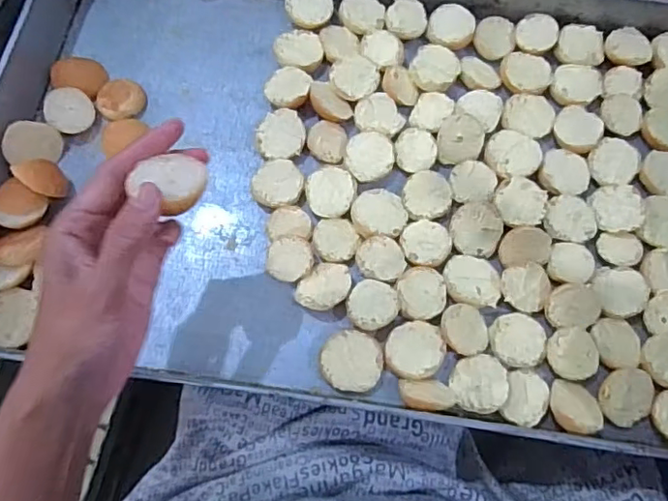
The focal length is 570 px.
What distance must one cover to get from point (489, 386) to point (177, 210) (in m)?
0.25

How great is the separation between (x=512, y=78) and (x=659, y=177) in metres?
0.15

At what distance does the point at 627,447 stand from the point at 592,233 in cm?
16.1

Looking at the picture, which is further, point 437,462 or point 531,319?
point 437,462

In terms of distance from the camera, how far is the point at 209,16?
1.692 feet

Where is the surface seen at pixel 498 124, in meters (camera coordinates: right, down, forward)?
(0.141, -0.109, 0.473)

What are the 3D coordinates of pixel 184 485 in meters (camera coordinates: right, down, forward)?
(-0.110, 0.174, 0.442)

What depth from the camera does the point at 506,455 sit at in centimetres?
50.7

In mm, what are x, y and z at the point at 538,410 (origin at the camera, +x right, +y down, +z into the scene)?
(147, 114, 408)

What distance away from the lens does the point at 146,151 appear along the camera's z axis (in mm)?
318

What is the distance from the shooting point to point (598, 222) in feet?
1.47

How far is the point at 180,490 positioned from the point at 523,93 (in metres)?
0.42

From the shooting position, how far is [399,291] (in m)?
0.43

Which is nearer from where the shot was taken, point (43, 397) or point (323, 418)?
point (43, 397)

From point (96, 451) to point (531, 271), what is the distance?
1.853ft

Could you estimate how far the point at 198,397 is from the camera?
0.47 metres

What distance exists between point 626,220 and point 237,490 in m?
0.36

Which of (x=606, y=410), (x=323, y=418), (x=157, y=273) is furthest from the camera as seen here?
(x=323, y=418)

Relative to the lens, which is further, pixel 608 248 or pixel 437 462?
pixel 437 462

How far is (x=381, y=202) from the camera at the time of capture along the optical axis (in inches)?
18.01

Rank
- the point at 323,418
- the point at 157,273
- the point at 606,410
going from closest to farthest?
1. the point at 157,273
2. the point at 606,410
3. the point at 323,418

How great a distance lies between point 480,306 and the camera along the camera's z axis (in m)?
0.43

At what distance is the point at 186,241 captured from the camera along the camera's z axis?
18.31 inches
